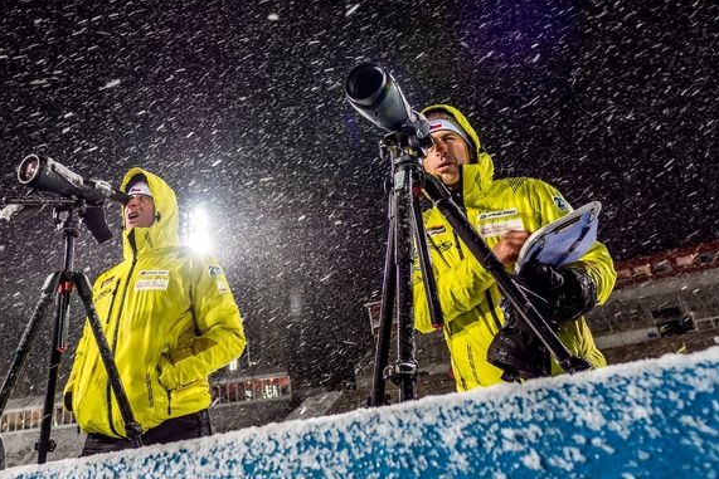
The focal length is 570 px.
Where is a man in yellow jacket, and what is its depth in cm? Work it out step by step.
Location: (155, 328)
Opposite edges: (142, 439), (165, 182)
Apparent size = √((165 - 142)² + (439 - 182)²) = 258 px
True size ≈ 110.5 cm
Depth = focal length · true size / apparent size = 570 · 110.5 / 258 = 244.1 cm
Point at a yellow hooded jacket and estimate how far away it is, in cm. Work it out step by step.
Location: (476, 282)
Opposite edges: (458, 111), (494, 382)
Apparent size = √((494 - 458)² + (382 - 111)²) = 273 px
True size ≈ 91.2 cm
Depth = focal length · true size / apparent size = 570 · 91.2 / 273 = 190.4 cm
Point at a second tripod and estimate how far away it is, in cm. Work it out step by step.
Location: (61, 328)
Opposite edges: (43, 462), (73, 198)
Apparent size = √((73 - 43)² + (462 - 198)²) = 266 px
True size ≈ 99.2 cm
Depth = focal length · true size / apparent size = 570 · 99.2 / 266 = 212.6 cm
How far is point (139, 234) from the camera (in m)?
2.860
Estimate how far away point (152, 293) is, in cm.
249.5
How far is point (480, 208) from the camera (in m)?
2.115
